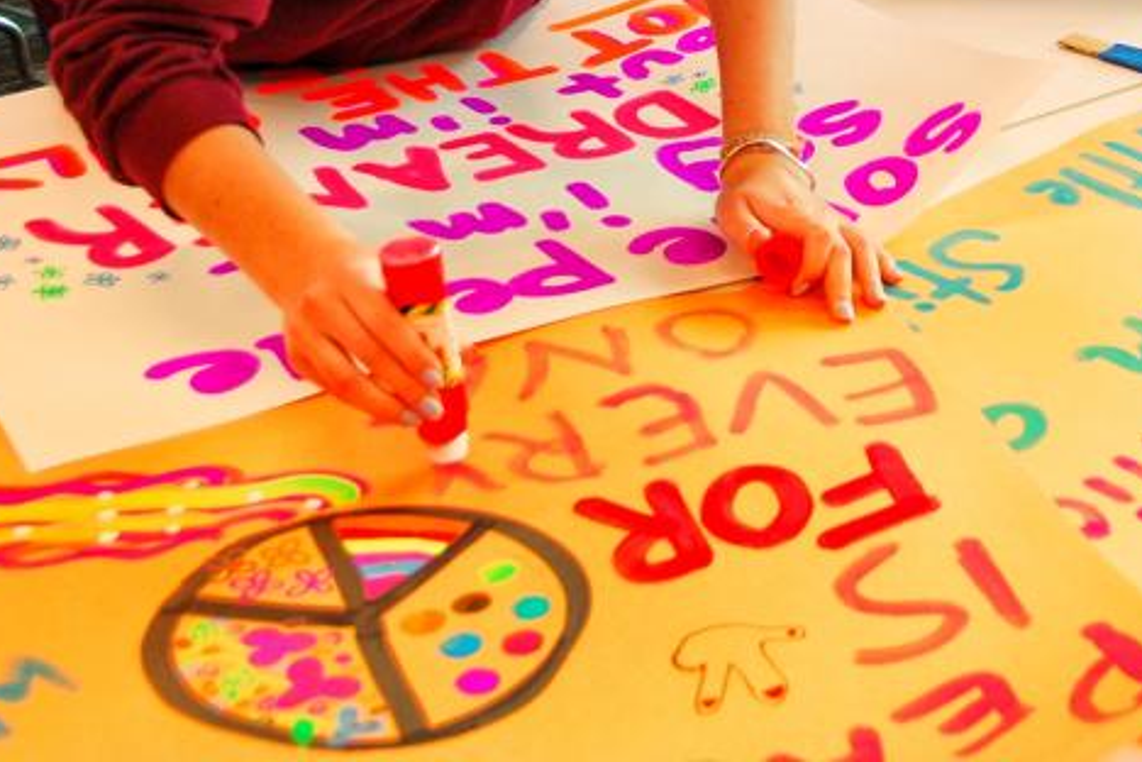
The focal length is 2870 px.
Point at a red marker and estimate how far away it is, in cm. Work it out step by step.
Position in the image: (435, 323)
Opposite edges: (406, 238), (459, 460)
Size in pixels = √((459 - 406)² + (460 - 238)²) = 228 px
Actual size ≈ 11.7 cm
Depth = focal length · actual size / size in pixels = 2870 · 11.7 / 228 = 147.3 cm
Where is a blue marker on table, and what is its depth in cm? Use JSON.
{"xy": [1133, 59], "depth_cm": 196.6}
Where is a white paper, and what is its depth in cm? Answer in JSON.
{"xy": [413, 177], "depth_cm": 180.6}
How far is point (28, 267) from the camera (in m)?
1.680
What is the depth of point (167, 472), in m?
1.493
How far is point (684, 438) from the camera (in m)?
1.516
